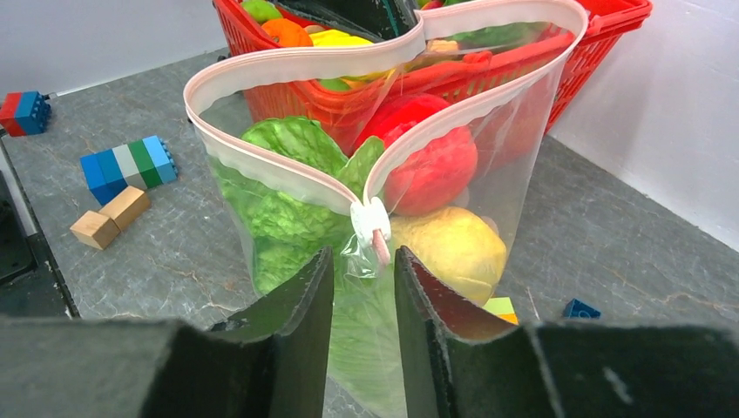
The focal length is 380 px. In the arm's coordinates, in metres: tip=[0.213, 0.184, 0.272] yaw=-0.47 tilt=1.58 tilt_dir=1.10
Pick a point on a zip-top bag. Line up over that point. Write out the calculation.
Zip-top bag: pixel (314, 200)
Spot straight below the gripper: (363, 252)
Gap right in the image ≈ -0.019 m
Gap up in the image ≈ 0.009 m
Image right, in the arm's axes = (cos(yaw), sin(yaw)) = (cos(-0.47), sin(-0.47)) = (0.892, -0.453)
Image up, in the arm's axes = (-sin(yaw), cos(yaw)) = (0.453, 0.892)
Move = gap right × image right + gap up × image up = -0.019 × (0.892, -0.453) + 0.009 × (0.453, 0.892) = (-0.013, 0.017) m
New position = tip + move = (0.213, 0.184) + (-0.013, 0.017) = (0.200, 0.201) m
Distance to move = √((-0.013)² + 0.017²) = 0.021 m
Already lined up (within 0.02 m)? 0.021 ≥ 0.02, so no
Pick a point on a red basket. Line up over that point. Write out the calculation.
Red basket: pixel (299, 97)
Spot straight below the gripper: (363, 252)
Gap right in the image ≈ -0.048 m
Gap up in the image ≈ 0.167 m
Image right, in the arm's axes = (cos(yaw), sin(yaw)) = (cos(-0.47), sin(-0.47)) = (0.892, -0.453)
Image up, in the arm's axes = (-sin(yaw), cos(yaw)) = (0.453, 0.892)
Move = gap right × image right + gap up × image up = -0.048 × (0.892, -0.453) + 0.167 × (0.453, 0.892) = (0.033, 0.171) m
New position = tip + move = (0.213, 0.184) + (0.033, 0.171) = (0.246, 0.355) m
Distance to move = √(0.033² + 0.171²) = 0.174 m
Already lined up (within 0.02 m)? 0.174 ≥ 0.02, so no
